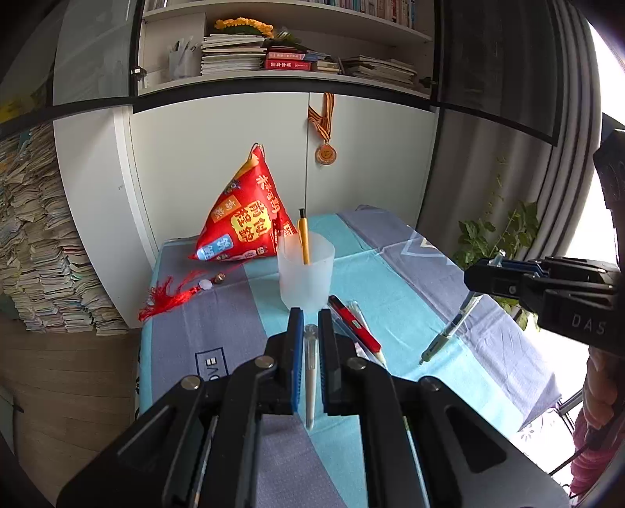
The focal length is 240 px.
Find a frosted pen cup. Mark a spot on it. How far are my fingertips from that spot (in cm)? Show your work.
Where the fingertips would meet: pixel (313, 317), depth ≈ 13.1 cm
Frosted pen cup: pixel (304, 284), depth ≈ 29.9 cm
Forward = object depth - fingertip depth = 29.9 - 13.1 = 16.8 cm
Right of the fingertips ≈ -1.1 cm
Down from the fingertips ≈ 0.2 cm
Total distance = √(forward² + right² + down²) = √(16.8² + (-1.1)² + 0.2²) = 16.8 cm
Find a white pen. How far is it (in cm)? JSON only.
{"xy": [311, 328], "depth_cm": 12.0}
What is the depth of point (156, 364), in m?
0.23
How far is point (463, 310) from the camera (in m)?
0.15
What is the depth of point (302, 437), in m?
0.19
